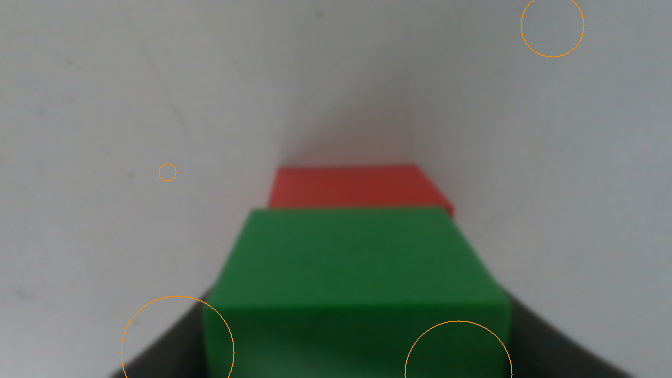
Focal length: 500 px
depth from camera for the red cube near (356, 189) 15.4 cm.
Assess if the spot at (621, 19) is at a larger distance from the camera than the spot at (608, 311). No.
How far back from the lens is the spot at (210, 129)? 17.1 cm.
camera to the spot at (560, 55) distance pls 17.2 cm.
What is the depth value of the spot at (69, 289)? 18.3 cm.
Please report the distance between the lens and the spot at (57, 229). 17.7 cm.
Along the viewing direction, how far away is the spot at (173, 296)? 18.8 cm.
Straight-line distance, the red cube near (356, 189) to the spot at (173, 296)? 8.6 cm.
